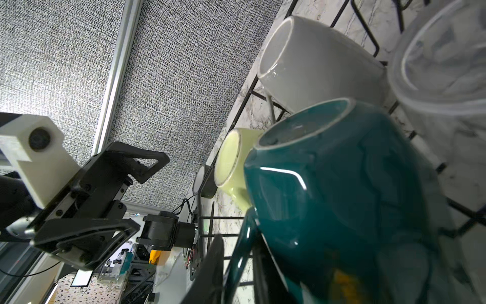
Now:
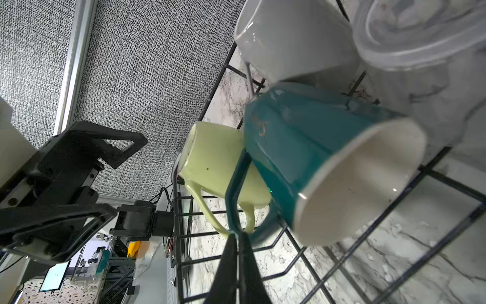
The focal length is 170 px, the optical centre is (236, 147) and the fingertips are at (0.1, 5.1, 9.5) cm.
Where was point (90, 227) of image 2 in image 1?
[117, 240]
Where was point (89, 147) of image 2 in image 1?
[121, 165]
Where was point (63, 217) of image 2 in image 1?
[96, 230]
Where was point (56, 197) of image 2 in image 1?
[92, 210]
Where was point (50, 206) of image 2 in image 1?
[86, 219]
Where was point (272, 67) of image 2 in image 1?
[291, 101]
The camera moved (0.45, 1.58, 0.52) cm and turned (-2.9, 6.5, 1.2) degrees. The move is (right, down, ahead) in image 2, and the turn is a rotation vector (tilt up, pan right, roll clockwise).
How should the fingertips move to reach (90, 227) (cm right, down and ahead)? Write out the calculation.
Match in image 1: (117, 240)
Lens distortion: small, but non-square pixels can throw off triangulation
Depth by eye ≈ 16.6 cm
Right of the camera ≈ -14.2 cm
Down from the camera ≈ 7.3 cm
From the fingertips = (right, down, depth) - fingertips = (-14.2, 7.3, 16.6) - (0.1, 5.1, 9.5) = (-14.3, 2.2, 7.1) cm
Would the fingertips close on that exact spot? no
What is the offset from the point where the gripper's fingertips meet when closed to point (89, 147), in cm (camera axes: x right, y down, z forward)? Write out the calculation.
Match in image 1: (121, 165)
Lens distortion: small, but non-square pixels can throw off triangulation
Depth by eye ≈ 20.6 cm
Right of the camera = (x - centre x) · depth / focal length = (89 - 236) · 20.6 / 170 = -17.8 cm
Down from the camera = (y - centre y) · depth / focal length = (147 - 147) · 20.6 / 170 = 0.0 cm
From the fingertips = (right, down, depth) - fingertips = (-17.8, 0.0, 20.6) - (0.1, 5.1, 9.5) = (-17.9, -5.1, 11.1) cm
Would the fingertips close on that exact spot? no
